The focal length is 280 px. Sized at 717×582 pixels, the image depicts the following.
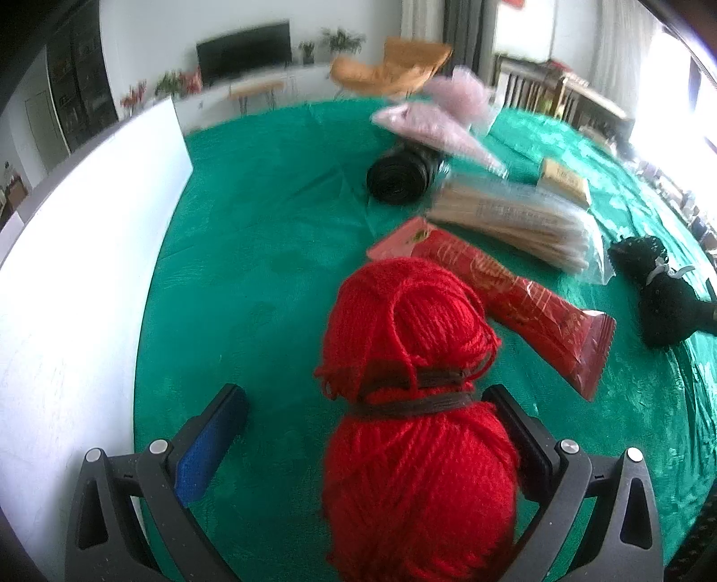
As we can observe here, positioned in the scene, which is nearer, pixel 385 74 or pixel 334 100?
pixel 334 100

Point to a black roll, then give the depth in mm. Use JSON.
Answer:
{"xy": [398, 172], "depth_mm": 173}

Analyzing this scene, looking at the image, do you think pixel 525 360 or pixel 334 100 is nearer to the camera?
pixel 525 360

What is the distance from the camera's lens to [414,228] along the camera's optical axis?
0.500ft

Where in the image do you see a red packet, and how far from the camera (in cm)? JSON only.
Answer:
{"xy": [501, 295], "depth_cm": 11.2}

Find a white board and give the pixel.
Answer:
(75, 278)

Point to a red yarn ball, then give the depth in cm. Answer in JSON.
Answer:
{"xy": [412, 403], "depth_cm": 7.5}

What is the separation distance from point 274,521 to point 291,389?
60 mm

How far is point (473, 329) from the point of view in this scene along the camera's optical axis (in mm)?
85

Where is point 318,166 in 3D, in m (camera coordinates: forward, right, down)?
(0.231, -0.042, -0.132)

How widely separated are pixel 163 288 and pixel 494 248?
22.4 cm

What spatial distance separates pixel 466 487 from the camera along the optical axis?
0.057m

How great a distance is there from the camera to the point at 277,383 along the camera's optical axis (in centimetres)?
11.7

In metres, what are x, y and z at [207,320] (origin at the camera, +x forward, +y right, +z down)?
(0.137, -0.086, 0.007)

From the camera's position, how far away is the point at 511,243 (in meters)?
0.162

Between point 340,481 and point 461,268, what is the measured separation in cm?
10.3

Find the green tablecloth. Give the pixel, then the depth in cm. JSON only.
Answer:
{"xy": [268, 250], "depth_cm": 16.6}

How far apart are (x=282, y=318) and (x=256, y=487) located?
0.275ft

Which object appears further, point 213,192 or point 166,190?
point 213,192

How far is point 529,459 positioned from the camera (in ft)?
0.222

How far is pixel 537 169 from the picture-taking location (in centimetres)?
25.3

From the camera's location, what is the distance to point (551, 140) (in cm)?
35.0
